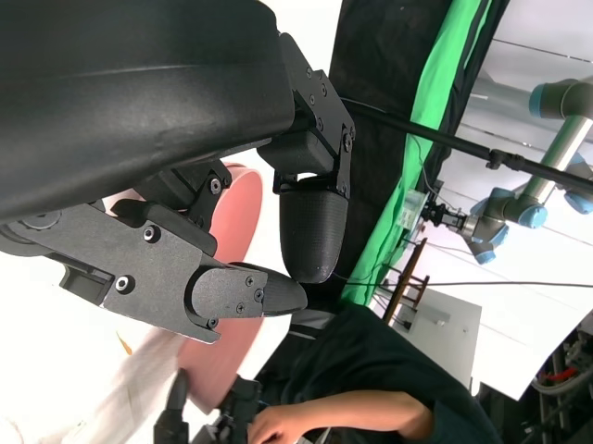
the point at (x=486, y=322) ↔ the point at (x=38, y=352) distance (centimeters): 231
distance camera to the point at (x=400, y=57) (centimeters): 72
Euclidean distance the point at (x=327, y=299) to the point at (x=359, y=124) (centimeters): 49
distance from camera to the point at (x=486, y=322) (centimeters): 213
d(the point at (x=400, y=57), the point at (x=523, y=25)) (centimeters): 121
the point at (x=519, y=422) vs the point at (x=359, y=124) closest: point at (x=359, y=124)
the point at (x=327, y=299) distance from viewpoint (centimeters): 104
